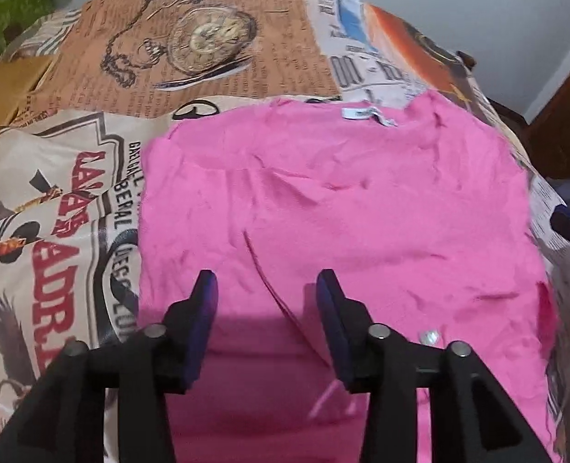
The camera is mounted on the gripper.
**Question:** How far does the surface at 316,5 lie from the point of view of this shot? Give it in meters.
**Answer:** approximately 0.372m

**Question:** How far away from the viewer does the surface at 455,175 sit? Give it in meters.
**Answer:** approximately 0.213m

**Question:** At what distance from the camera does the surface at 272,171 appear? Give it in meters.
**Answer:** approximately 0.187m

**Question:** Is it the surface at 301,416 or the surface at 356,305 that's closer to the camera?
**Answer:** the surface at 356,305

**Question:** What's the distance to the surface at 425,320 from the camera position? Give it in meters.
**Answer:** approximately 0.142m

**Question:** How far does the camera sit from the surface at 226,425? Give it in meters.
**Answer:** approximately 0.114m

